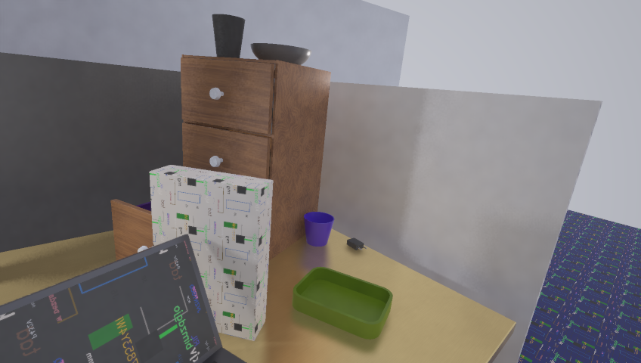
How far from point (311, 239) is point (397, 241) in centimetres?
28.4

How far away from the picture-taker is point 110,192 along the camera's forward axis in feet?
3.876

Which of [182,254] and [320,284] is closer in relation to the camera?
[182,254]

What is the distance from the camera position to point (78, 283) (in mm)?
388

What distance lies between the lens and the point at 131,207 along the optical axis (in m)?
0.681

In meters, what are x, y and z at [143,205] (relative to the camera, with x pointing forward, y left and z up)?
(0.775, 0.426, -0.057)

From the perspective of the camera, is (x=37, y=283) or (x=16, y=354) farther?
(x=37, y=283)

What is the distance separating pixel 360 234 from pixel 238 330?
2.049 ft

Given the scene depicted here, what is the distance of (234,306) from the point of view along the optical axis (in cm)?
55.4

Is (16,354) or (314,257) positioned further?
(314,257)

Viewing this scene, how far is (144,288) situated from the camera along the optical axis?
0.449 m

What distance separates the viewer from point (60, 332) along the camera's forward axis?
36.5 cm

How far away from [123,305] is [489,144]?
0.800 meters

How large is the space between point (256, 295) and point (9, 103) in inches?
38.95

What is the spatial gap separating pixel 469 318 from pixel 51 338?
70.5cm

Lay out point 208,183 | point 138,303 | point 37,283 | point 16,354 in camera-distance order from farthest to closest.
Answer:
point 37,283 → point 208,183 → point 138,303 → point 16,354

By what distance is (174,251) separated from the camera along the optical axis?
19.51 inches

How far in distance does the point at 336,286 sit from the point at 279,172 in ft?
0.994

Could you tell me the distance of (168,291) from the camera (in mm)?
476

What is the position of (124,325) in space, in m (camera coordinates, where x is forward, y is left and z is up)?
(0.419, 0.256, -0.188)

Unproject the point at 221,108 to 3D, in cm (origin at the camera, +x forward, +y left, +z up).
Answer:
(76.7, 23.6, 17.4)

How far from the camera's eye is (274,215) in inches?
31.74

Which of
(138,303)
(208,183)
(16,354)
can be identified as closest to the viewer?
(16,354)
